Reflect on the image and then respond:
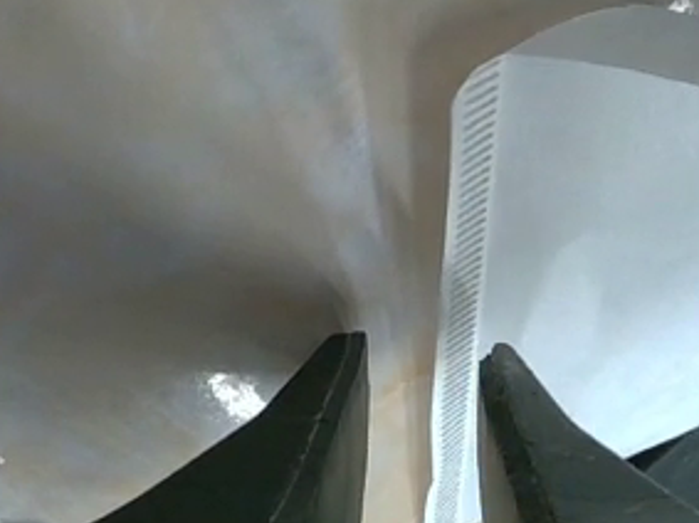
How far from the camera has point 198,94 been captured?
113mm

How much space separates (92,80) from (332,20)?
29 millimetres

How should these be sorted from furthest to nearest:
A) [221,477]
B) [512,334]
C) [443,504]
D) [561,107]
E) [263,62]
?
[443,504]
[512,334]
[561,107]
[263,62]
[221,477]

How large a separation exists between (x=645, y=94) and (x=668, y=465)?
0.398 ft

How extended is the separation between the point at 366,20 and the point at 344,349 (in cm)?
4.6

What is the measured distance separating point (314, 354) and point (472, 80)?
0.04m

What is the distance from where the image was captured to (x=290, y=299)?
0.454 feet

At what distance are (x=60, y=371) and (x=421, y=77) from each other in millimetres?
60

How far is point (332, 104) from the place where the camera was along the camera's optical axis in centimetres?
12.3

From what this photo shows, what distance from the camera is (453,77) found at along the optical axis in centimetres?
13.1

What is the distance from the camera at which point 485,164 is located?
5.56 inches

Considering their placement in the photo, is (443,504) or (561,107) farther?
(443,504)

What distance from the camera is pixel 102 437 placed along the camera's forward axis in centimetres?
13.4

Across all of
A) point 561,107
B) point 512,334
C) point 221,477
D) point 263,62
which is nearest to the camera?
point 221,477

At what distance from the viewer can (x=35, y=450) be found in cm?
13.0

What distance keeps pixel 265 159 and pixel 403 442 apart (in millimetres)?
71

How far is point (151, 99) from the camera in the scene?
11.0 cm

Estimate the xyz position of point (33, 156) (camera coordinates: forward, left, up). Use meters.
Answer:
(0.106, 0.034, 0.011)

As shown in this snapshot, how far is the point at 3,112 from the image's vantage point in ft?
0.34

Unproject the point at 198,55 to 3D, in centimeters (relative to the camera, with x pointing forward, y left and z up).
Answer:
(11.0, 1.7, 2.3)

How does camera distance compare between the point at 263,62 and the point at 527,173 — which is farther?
the point at 527,173

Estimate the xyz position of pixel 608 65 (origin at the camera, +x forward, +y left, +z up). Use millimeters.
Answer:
(141, -39, 29)

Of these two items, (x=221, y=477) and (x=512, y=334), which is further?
(x=512, y=334)
